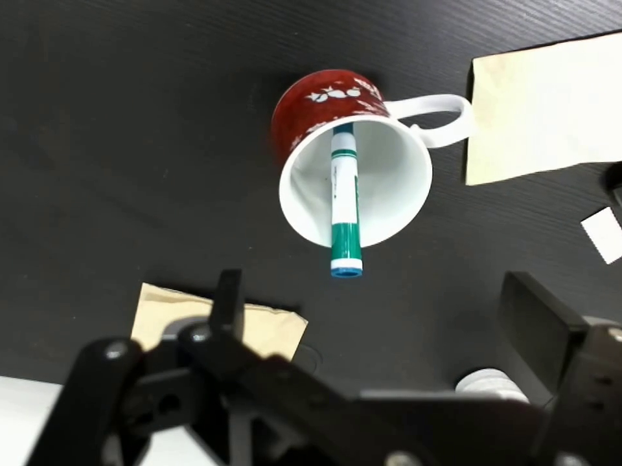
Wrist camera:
Estimate the distance that separates the point at <475, 305> and the slim green-and-white plastic marker at <345, 200>. about 10.7 inches
Find the distance between the slim green-and-white plastic marker at <345, 200> and the camera. about 12.1 inches
how far past the point at <494, 149> is the point at <475, 305>, depth-wise about 4.3 inches
Does the camera see the point at <614, 370> at a greater distance than the point at <317, 84>? Reply YES or NO. NO
Need the farther of the point at <370, 183> and the point at <420, 311> from the camera. the point at <420, 311>
Along the viewing direction, how far away is the point at <379, 386>? about 22.4 inches
How far is the point at <614, 370> to the point at <379, 386>? about 19.5 inches
